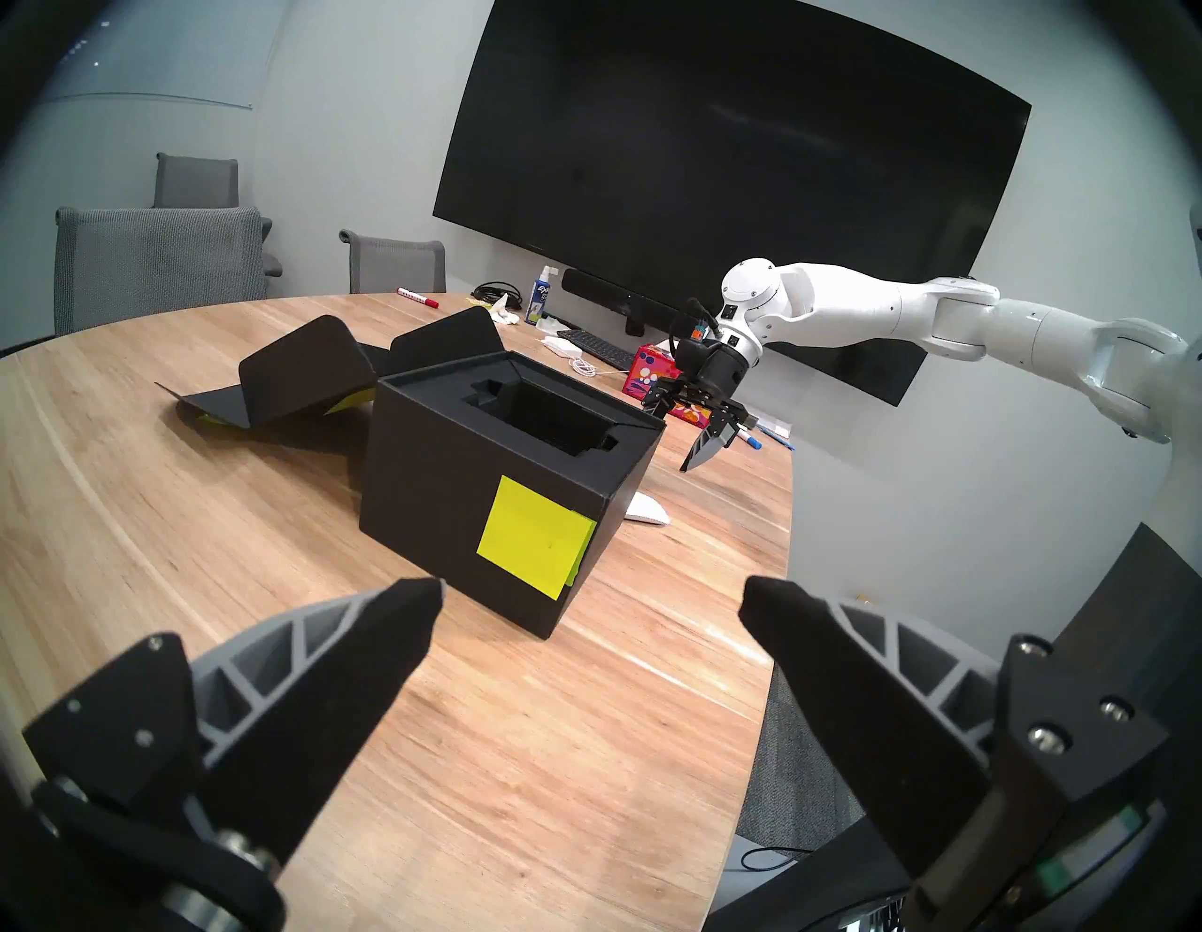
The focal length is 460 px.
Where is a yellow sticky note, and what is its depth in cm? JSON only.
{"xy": [536, 539], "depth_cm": 34.8}
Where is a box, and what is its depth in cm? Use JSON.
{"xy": [503, 474], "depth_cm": 33.9}
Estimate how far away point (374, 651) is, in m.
0.081
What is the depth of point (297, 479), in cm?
44.5
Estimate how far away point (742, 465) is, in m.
0.963
